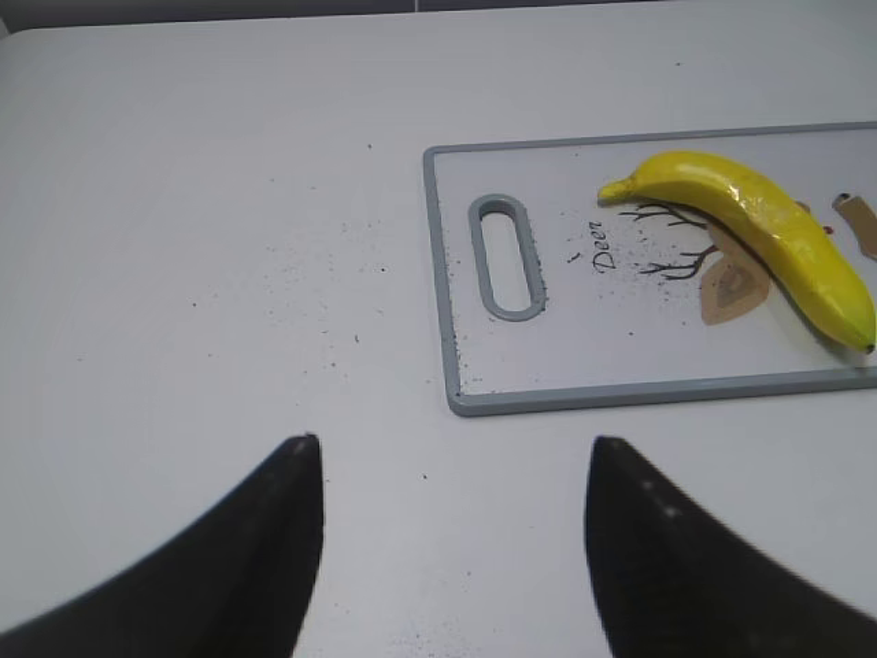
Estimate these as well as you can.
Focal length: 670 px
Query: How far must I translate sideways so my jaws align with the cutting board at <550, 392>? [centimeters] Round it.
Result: Right: 6 cm
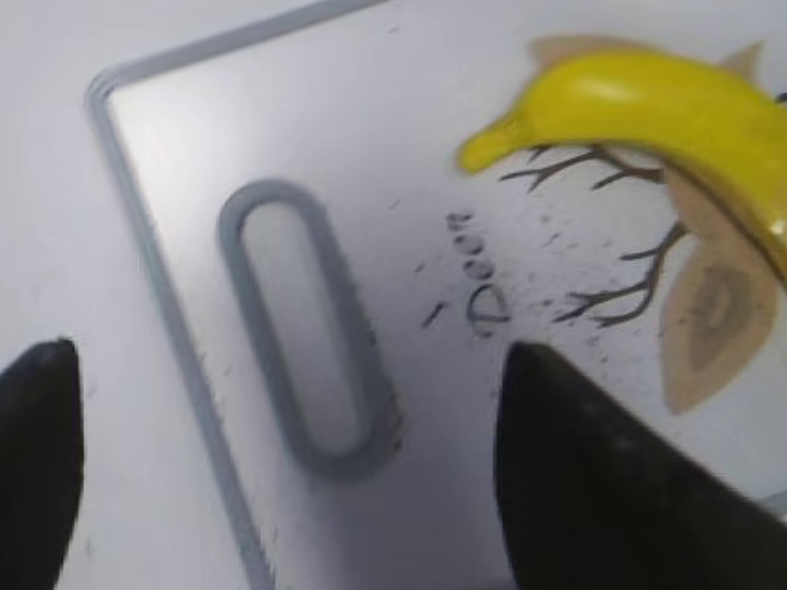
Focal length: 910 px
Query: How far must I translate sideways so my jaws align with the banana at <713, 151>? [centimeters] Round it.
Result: Right: 14 cm
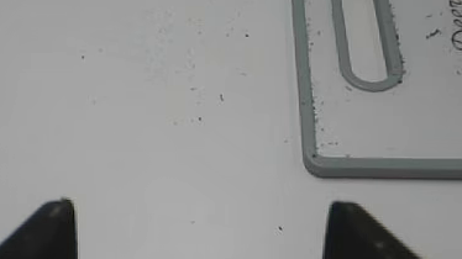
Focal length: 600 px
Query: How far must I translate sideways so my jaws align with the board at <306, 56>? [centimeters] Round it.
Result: Right: 8 cm
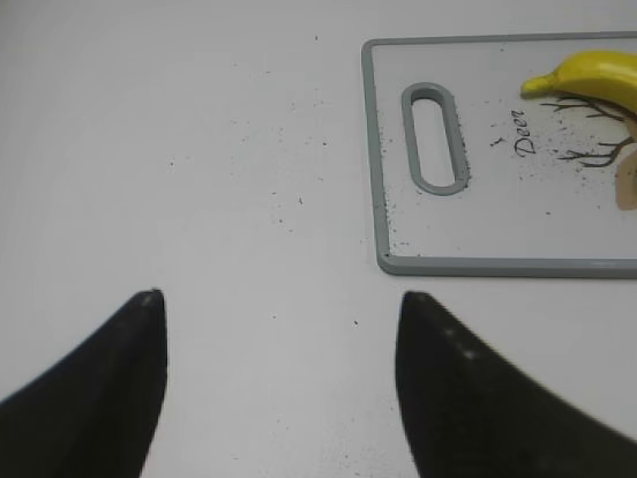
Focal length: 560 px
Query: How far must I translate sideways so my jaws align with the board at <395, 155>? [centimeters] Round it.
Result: Right: 9 cm
